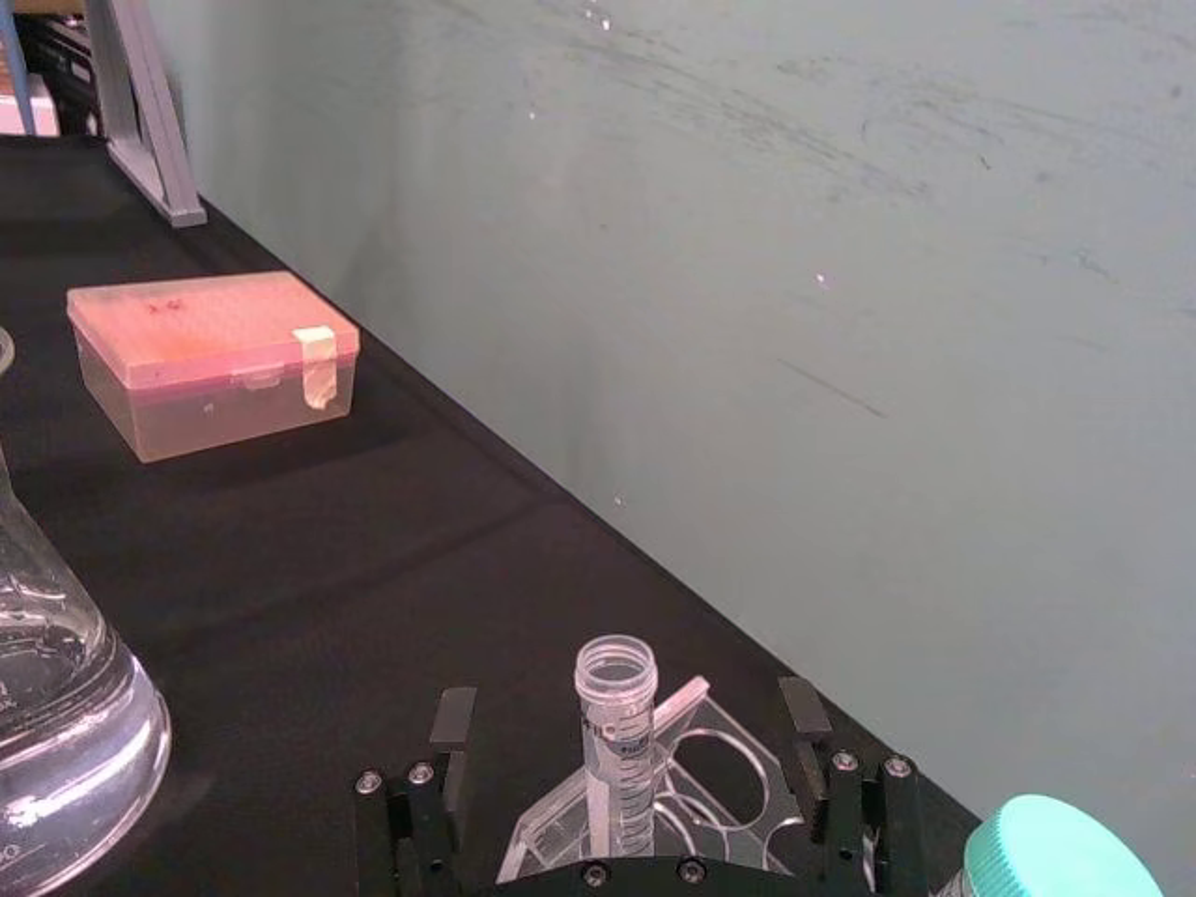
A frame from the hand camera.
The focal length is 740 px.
Q1. In the real world, how long is the pink tip box near (206, 363) (centimetres)? A rough figure will do.
A1. about 14 centimeters

Q2. What's the depth of the pink tip box near (206, 363) in this frame (centimetres)? A rough figure will do.
A2. about 34 centimeters

